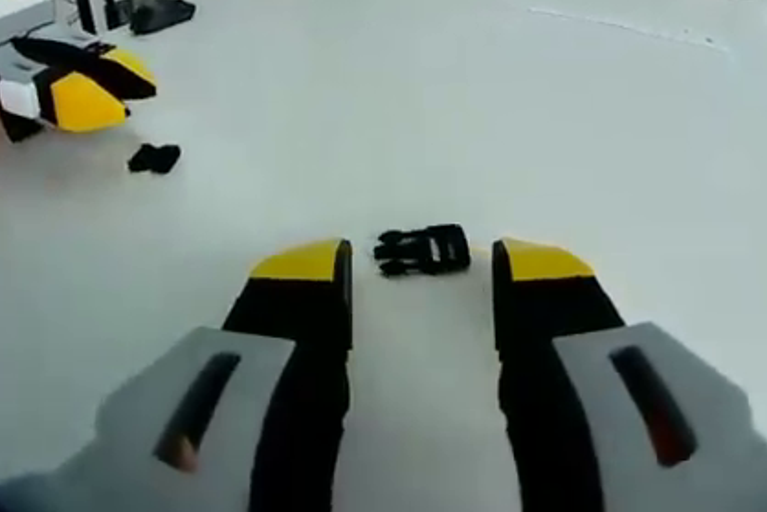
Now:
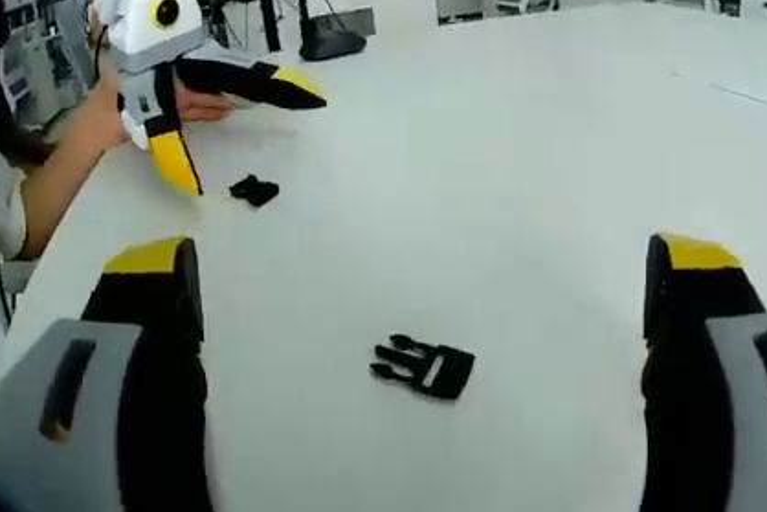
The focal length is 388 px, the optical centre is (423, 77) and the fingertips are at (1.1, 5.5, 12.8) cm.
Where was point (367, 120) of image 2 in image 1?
[217, 85]
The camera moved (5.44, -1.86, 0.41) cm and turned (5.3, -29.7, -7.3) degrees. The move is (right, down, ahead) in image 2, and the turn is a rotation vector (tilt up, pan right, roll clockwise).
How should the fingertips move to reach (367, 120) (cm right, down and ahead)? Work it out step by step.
In image 1: (217, 85)
Lens distortion: too large to triangulate
Depth by eye ≈ 32.5 cm
Right of the camera = (x − centre x) × depth / focal length = (367 − 423) × 32.5 / 388 = -4.7 cm
Down from the camera = (y − centre y) × depth / focal length = (120 − 77) × 32.5 / 388 = 3.6 cm
From the fingertips = (right, down, depth) − fingertips = (-4.7, 3.6, 32.5) − (1.1, 5.5, 12.8) = (-5.8, -1.9, 19.7) cm
If I closed now, would that point be between the fingertips? no
